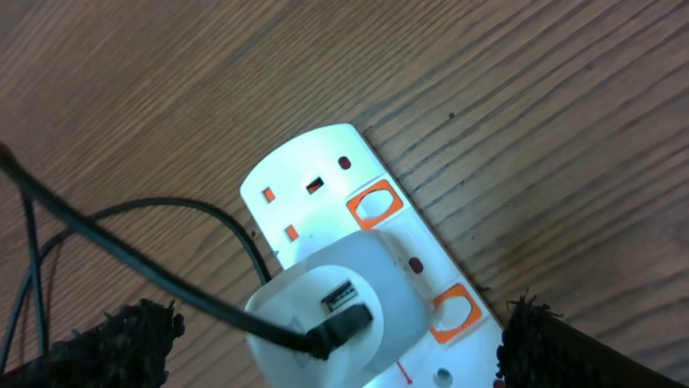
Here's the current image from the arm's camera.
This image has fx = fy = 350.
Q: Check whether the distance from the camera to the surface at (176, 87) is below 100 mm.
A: nope
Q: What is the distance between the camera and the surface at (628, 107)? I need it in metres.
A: 0.147 m
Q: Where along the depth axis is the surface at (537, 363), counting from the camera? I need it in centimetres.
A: 8.2 cm
